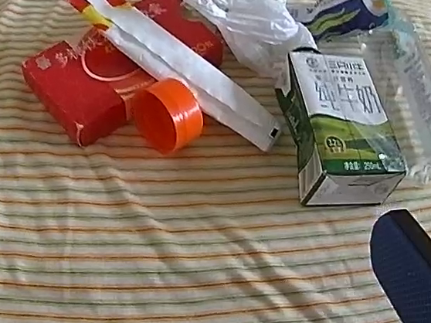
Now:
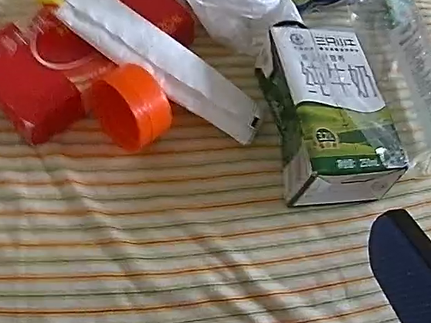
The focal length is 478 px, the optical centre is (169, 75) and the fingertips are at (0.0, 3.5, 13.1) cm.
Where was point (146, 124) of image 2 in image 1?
[182, 130]
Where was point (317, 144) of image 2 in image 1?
[327, 149]
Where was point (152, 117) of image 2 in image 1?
[188, 124]
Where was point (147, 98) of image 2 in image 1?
[184, 108]
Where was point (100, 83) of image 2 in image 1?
[142, 93]
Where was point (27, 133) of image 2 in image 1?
[76, 134]
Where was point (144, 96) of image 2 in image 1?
[182, 106]
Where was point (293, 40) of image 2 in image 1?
[308, 63]
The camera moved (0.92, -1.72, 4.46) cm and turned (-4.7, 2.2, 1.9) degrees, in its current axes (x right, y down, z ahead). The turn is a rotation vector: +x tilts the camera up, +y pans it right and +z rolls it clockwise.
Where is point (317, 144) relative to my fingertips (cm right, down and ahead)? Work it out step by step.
Same point in image 1: (327, 149)
Lens distortion: small
Corrected for the turn = (327, 149) rotated by (4.7, -2.2, -1.9) degrees = (307, 104)
Disparity in y = 104 - 144 = -40 px
Pixels from centre = 104 - 75 = 29 px
Depth = (focal length * move down - pixels from centre * move ahead) / disparity = (478 * (-1.72) - 29 * 4.46) / (-40) = (-822.16 - 129.34) / (-40) = -951.5 / (-40) = 23.8 cm
Right of the camera ≈ 7.7 cm
Down from the camera ≈ 3.6 cm
Offset = (right, down, depth) - fingertips = (7.7, 3.6, 23.8) - (0.0, 3.5, 13.1) = (7.7, 0.1, 10.7) cm
Is that point where the fingertips would close? no
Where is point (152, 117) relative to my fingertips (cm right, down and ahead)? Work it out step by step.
Same point in image 1: (188, 124)
Lens distortion: small
Corrected for the turn = (188, 124) rotated by (4.7, -2.2, -1.9) degrees = (171, 84)
Disparity in y = 84 - 117 = -33 px
Pixels from centre = 84 - 75 = 9 px
Depth = (focal length * move down - pixels from centre * move ahead) / disparity = (478 * (-1.72) - 9 * 4.46) / (-33) = (-822.16 - 40.14) / (-33) = -862.3 / (-33) = 26.1 cm
Right of the camera = (x - centre x) * depth / focal length = (152 - 169) * 26.1 / 478 = -0.9 cm
Down from the camera = (y - centre y) * depth / focal length = (117 - 75) * 26.1 / 478 = 2.3 cm
Offset = (right, down, depth) - fingertips = (-0.9, 2.3, 26.1) - (0.0, 3.5, 13.1) = (-0.9, -1.2, 13.0) cm
Is that point where the fingertips would close? no
